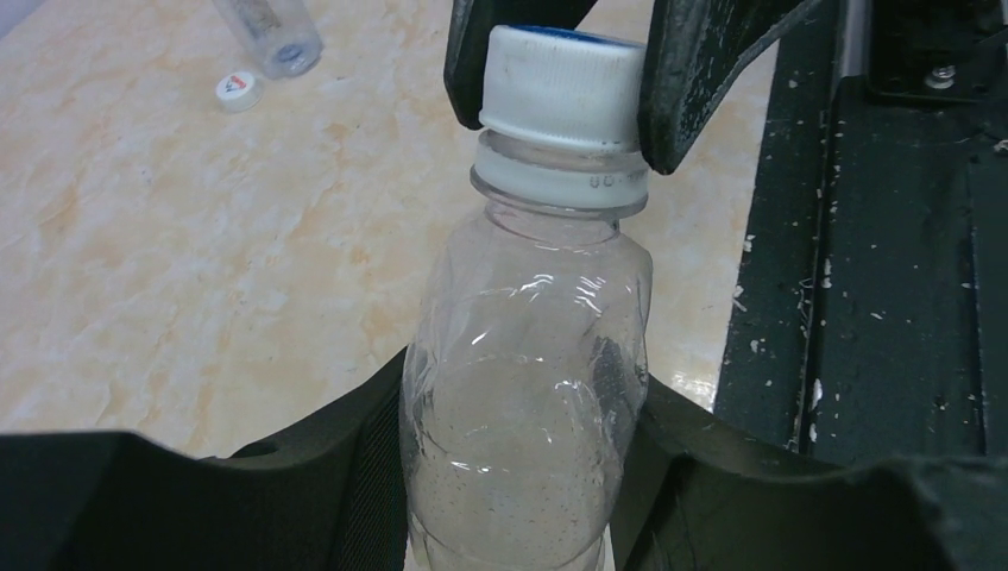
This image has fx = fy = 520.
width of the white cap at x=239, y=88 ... 0.03 meters
